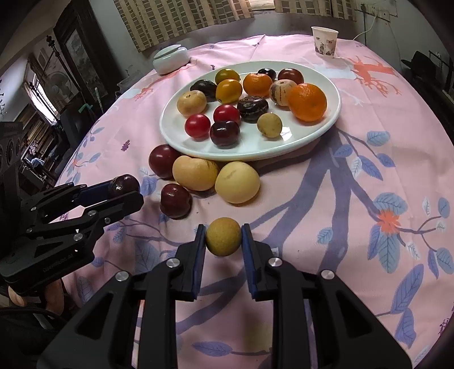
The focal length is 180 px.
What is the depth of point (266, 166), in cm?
17.4
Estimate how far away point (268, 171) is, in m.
0.171
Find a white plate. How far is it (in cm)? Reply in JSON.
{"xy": [320, 130], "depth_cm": 13.8}
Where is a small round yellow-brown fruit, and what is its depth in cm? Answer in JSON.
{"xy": [223, 236], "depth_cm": 10.7}
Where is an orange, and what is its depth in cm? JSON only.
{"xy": [307, 101], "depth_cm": 15.9}
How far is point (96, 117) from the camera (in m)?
1.428
